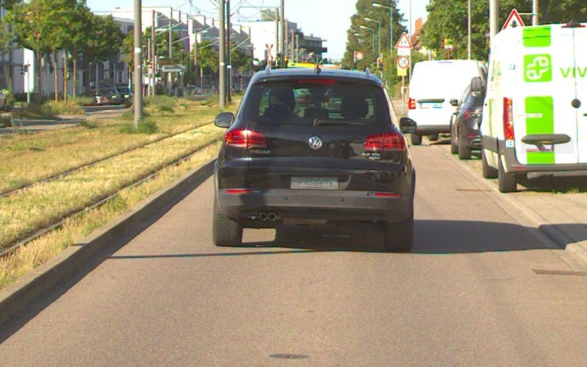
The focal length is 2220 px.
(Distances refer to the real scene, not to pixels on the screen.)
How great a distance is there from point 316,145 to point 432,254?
1.65 metres

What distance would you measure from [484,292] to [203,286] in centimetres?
210

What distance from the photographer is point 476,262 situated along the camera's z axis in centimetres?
1953

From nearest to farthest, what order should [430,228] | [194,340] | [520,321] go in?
[194,340] < [520,321] < [430,228]

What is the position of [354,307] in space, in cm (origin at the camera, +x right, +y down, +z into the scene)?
(42, 84, 1527)

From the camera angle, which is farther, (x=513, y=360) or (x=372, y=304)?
(x=372, y=304)

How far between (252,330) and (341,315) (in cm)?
117

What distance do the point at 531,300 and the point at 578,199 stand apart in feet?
39.3

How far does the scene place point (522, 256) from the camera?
20.1 metres

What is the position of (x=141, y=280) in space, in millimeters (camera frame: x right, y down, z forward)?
(-1152, 728, 16897)

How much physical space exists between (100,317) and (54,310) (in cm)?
45

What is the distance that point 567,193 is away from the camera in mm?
29183

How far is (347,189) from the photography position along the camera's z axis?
752 inches

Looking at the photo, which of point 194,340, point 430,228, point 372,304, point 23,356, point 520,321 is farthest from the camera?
point 430,228

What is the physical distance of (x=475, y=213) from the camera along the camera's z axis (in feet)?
85.9

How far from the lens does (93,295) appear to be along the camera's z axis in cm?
1582

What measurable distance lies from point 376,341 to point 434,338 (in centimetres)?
49

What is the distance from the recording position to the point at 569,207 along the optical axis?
26.4 metres

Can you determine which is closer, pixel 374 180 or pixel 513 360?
pixel 513 360

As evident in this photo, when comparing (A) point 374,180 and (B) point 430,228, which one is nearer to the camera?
(A) point 374,180

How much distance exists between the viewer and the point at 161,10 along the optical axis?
61.5m

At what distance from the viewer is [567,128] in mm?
29448

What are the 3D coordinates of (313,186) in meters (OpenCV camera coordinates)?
(0.18, 0.03, 19.50)
